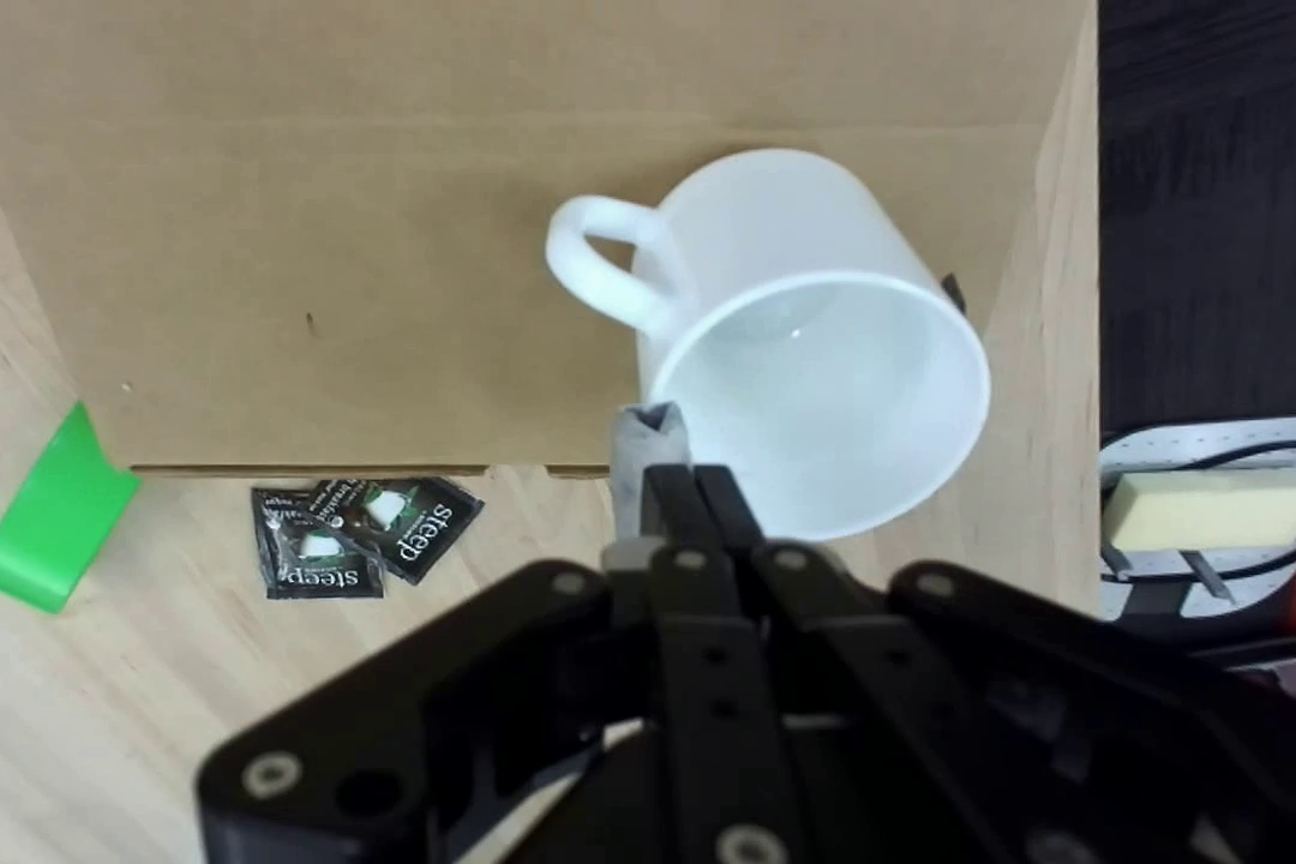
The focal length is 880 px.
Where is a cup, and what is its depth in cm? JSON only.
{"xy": [808, 346], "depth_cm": 26.2}
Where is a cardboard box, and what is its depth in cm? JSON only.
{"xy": [285, 169], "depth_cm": 26.7}
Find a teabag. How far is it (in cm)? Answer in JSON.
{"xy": [317, 565], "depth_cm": 47.7}
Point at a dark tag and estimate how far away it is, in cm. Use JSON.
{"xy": [402, 517], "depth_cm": 45.3}
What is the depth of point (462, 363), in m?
0.307
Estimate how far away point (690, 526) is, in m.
0.140
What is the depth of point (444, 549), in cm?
46.6
